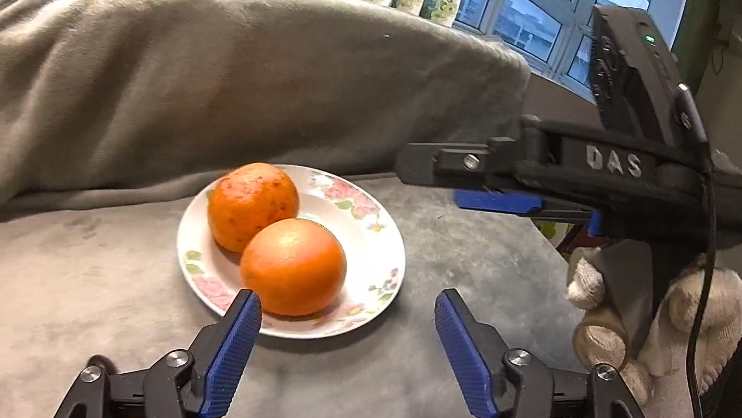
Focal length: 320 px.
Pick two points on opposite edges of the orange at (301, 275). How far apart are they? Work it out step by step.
Real size ≈ 6.3 cm
Edges: (262, 230), (327, 305)
Apparent size = √((327 - 262)² + (305 - 230)²) = 99 px
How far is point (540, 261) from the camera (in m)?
0.341
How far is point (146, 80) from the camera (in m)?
0.209
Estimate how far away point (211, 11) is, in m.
0.198
